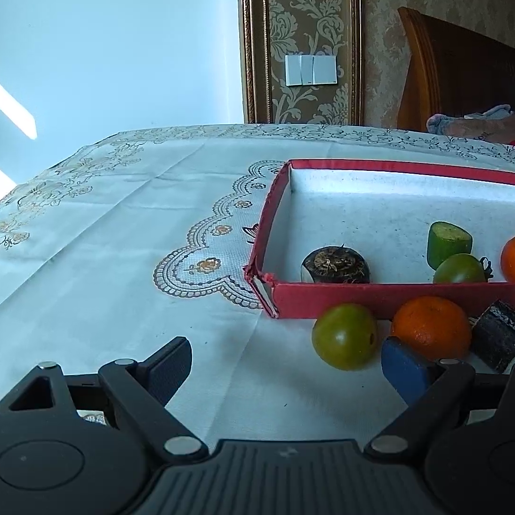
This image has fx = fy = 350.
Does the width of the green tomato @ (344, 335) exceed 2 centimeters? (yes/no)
Yes.
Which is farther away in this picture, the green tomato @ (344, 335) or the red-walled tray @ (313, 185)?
red-walled tray
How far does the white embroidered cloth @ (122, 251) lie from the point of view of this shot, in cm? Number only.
27.5
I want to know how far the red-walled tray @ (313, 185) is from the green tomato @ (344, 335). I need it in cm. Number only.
21.7
